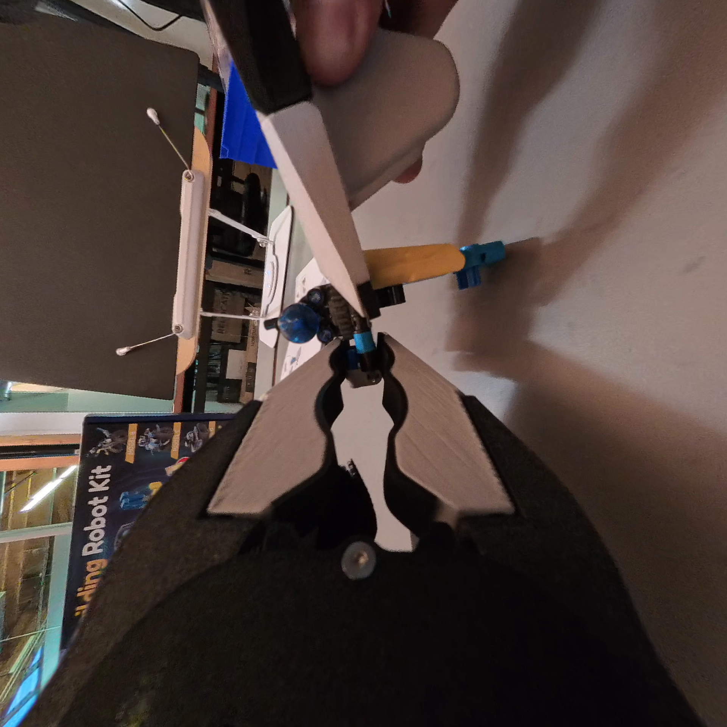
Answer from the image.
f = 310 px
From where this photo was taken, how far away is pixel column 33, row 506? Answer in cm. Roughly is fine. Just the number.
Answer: 338
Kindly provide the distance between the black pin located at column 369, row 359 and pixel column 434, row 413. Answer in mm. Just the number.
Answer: 42
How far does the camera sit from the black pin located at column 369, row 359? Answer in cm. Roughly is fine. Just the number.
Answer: 12
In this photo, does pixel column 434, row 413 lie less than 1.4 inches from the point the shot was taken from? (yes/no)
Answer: no
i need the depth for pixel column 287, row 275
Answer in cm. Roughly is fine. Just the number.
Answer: 47
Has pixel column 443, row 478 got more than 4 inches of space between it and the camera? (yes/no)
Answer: no
